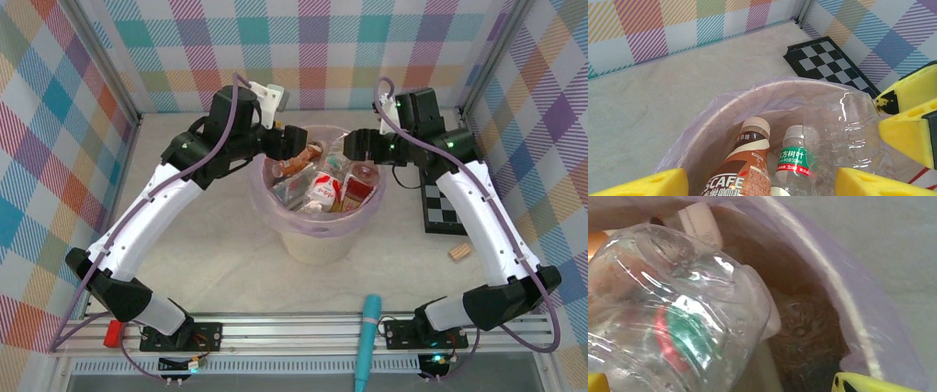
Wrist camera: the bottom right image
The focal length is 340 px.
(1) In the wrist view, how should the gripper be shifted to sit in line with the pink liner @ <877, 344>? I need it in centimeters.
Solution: right: 4.7, then up: 0.7
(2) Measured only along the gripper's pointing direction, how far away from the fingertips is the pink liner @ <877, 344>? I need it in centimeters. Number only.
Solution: 1.1
